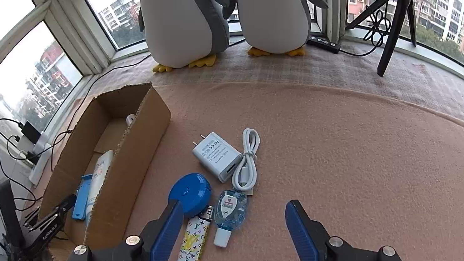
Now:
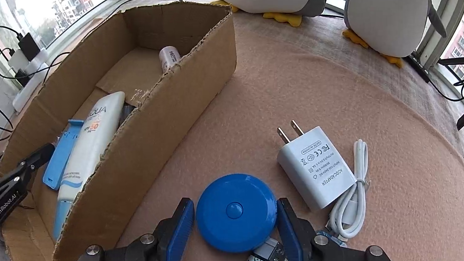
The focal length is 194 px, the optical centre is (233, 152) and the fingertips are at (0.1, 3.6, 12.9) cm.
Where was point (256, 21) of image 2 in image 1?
[184, 73]
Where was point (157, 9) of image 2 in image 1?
[115, 93]
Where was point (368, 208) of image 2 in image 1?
[267, 170]
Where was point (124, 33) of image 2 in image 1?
[101, 112]
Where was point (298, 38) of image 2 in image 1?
[212, 75]
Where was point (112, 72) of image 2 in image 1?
[101, 139]
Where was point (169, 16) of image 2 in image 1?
[124, 96]
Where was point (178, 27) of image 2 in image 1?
[131, 100]
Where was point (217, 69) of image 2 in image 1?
[155, 121]
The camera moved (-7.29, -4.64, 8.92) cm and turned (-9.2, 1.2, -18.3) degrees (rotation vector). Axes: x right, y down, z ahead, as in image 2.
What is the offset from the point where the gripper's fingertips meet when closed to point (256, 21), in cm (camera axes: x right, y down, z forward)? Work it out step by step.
Same point in image 1: (184, 73)
Lens distortion: too large to triangulate
Depth by eye ≈ 22.4 cm
Right of the camera ≈ 3.1 cm
Down from the camera ≈ -18.3 cm
Offset = (right, down, depth) - fingertips = (3.1, -18.3, 22.4) - (0.1, 3.6, 12.9) = (3.0, -21.9, 9.5) cm
Between the fingers? no
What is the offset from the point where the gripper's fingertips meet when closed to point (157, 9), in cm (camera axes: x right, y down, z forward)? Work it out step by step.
Same point in image 1: (115, 93)
Lens distortion: too large to triangulate
Depth by eye ≈ 14.8 cm
Right of the camera ≈ -7.9 cm
Down from the camera ≈ -14.9 cm
Offset = (right, down, depth) - fingertips = (-7.9, -14.9, 14.8) - (0.1, 3.6, 12.9) = (-8.0, -18.5, 1.9) cm
Between the fingers? no
